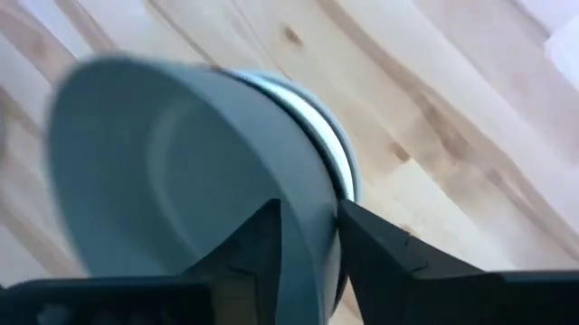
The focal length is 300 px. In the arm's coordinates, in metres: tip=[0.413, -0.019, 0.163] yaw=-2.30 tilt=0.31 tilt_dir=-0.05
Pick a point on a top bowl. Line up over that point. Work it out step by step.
Top bowl: pixel (163, 162)
Spot straight below the gripper: (317, 212)
Offset right in the image ~ -0.101 m
Offset up in the image ~ 0.009 m
Image right, in the arm's axes = (cos(yaw), sin(yaw)) = (cos(-2.30), sin(-2.30)) = (-0.666, -0.746)
Image up, in the arm's axes = (-sin(yaw), cos(yaw)) = (0.746, -0.666)
Move = offset right * image right + offset up * image up = -0.101 * (-0.666, -0.746) + 0.009 * (0.746, -0.666) = (0.074, 0.069) m
New position = tip + move = (0.413, -0.019) + (0.074, 0.069) = (0.487, 0.050) m
Length of the move = sqrt(0.074**2 + 0.069**2) = 0.101 m
Lined up to begin with (within 0.02 m)? 0.101 >= 0.02, so no
